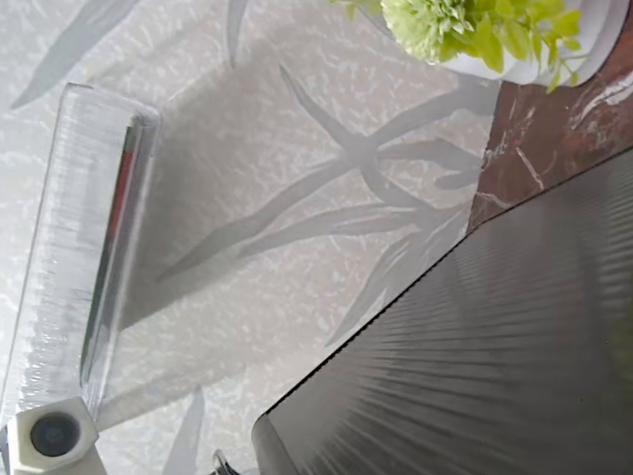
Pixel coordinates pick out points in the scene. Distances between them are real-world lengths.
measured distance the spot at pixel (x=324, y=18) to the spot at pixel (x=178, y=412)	17.4 inches
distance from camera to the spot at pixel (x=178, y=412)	25.9 inches
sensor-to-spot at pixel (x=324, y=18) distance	23.3 inches
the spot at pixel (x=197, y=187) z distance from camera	24.2 inches
